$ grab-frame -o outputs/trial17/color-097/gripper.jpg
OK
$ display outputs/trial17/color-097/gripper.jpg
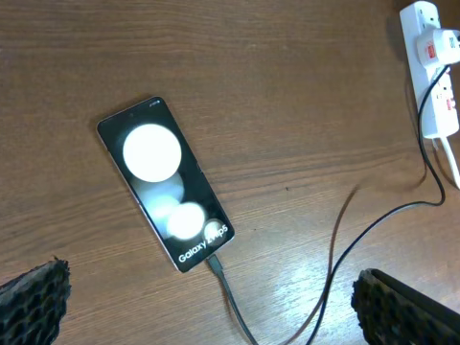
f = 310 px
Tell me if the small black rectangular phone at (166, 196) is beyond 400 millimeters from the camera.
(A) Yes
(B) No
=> (B)
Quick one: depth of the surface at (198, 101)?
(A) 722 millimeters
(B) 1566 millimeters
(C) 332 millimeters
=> (C)
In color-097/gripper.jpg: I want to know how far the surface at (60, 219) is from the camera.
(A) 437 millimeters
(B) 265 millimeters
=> (B)
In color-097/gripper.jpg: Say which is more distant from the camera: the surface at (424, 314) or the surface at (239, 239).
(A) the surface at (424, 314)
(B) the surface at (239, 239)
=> (B)
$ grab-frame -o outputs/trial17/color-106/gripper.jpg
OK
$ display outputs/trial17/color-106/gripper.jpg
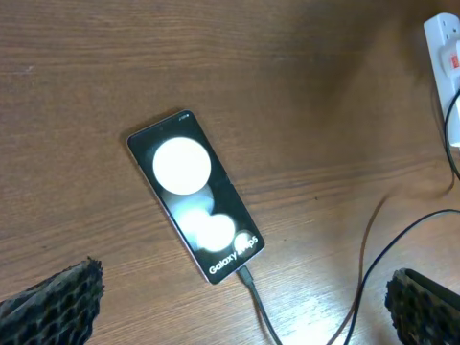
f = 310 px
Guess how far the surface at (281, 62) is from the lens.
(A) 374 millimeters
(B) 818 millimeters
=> (A)
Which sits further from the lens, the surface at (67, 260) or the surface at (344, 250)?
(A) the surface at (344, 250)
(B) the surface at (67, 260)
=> (A)
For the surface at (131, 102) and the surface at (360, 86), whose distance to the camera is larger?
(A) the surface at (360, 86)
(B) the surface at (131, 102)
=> (A)
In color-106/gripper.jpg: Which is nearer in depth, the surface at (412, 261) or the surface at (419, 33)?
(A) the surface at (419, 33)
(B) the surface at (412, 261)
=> (B)
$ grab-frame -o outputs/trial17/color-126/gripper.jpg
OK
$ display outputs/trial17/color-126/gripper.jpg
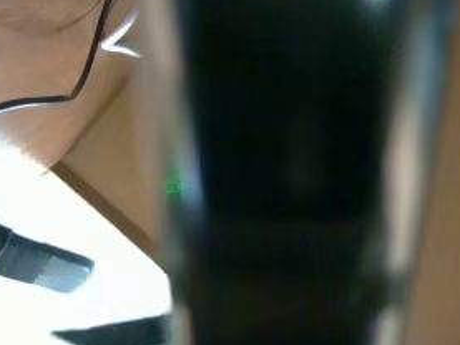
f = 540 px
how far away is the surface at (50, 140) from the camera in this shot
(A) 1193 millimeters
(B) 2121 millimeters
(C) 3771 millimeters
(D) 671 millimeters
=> (D)
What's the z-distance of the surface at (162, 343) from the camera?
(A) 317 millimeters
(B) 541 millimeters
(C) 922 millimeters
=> (A)
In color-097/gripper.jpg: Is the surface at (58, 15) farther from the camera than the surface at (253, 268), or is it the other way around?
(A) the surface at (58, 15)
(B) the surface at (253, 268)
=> (B)
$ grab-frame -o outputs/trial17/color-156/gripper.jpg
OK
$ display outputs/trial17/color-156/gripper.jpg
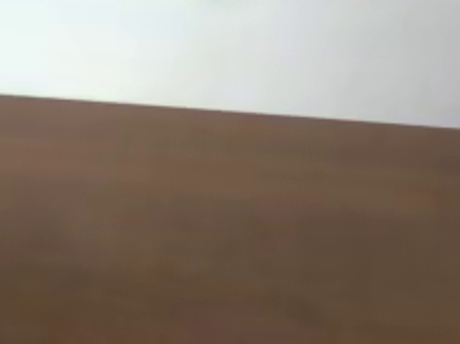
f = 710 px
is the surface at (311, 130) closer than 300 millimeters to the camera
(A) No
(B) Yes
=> (A)
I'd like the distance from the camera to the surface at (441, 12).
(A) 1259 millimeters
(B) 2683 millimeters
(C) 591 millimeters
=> (C)
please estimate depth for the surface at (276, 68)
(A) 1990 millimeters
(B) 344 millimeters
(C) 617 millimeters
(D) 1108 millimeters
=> (C)
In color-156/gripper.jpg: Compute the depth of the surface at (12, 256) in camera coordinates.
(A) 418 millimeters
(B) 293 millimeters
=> (A)
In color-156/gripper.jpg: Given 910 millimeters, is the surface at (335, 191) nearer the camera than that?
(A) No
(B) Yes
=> (B)
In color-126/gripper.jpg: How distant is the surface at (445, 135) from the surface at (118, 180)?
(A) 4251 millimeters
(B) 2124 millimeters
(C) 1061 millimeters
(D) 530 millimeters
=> (D)
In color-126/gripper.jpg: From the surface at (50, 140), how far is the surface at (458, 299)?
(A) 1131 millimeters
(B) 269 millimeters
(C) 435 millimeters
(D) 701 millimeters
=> (D)
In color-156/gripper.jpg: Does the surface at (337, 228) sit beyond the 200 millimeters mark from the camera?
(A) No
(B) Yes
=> (B)
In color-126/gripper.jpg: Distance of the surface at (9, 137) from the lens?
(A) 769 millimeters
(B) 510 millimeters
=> (B)
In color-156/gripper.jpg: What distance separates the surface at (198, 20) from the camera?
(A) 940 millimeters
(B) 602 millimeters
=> (B)
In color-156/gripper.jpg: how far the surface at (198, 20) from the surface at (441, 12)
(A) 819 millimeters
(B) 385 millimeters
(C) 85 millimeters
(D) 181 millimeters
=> (D)
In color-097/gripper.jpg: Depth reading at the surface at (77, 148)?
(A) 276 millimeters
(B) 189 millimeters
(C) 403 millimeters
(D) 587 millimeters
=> (A)
